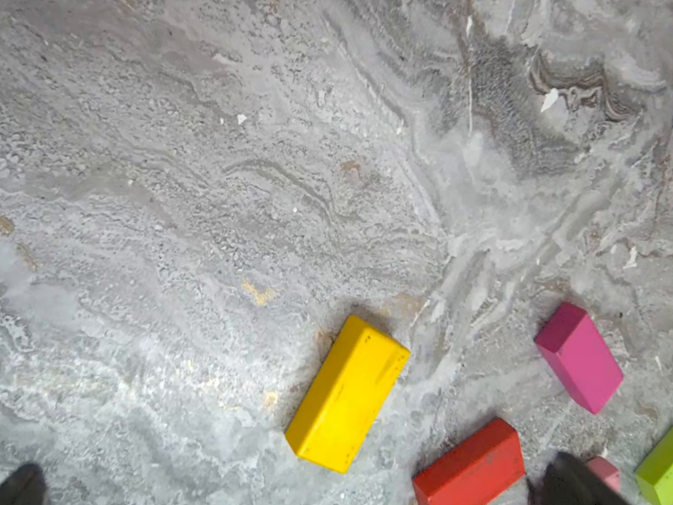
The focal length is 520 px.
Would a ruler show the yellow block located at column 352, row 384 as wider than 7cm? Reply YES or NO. NO
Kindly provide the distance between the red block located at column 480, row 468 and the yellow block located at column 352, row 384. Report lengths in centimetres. 10.0cm
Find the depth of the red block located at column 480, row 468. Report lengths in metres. 0.264m
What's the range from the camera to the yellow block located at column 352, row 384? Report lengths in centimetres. 22.0cm
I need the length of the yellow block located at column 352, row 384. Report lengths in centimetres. 5.9cm
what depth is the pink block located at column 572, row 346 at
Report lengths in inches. 10.7in
